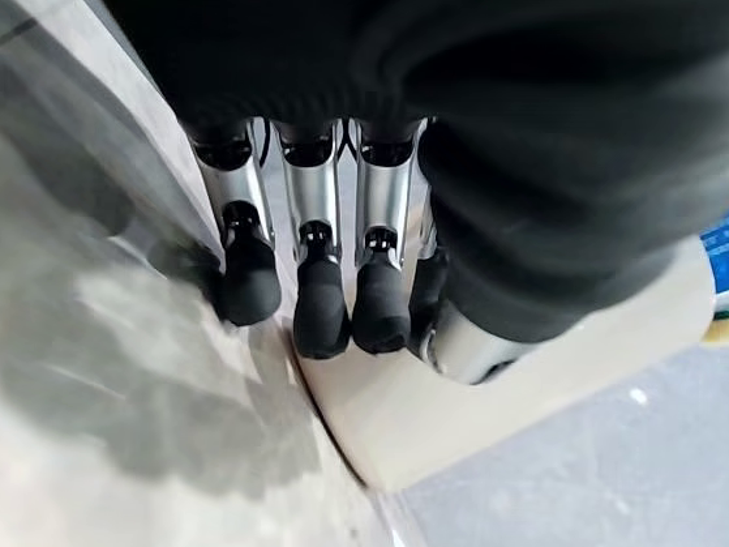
the depth at pixel x=244, y=396, in mm?
Answer:
109 mm
Depth order question: does pixel x=557, y=137 come after pixel x=476, y=341 going away from the camera? Reply YES or NO.
Answer:
NO
is pixel x=108, y=371 behind pixel x=265, y=311 depth-wise
Reply YES or NO.
Answer:
NO
